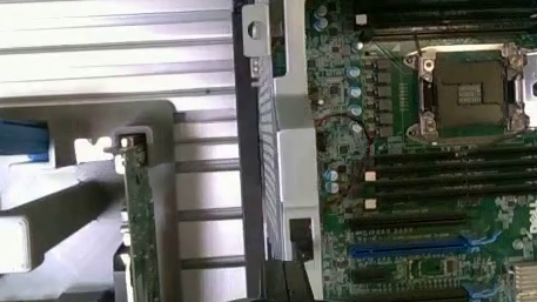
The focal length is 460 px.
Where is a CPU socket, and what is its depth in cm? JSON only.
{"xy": [468, 82], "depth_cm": 35.7}
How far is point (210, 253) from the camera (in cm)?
37.7
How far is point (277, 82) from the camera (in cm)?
21.9
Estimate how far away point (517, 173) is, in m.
0.360
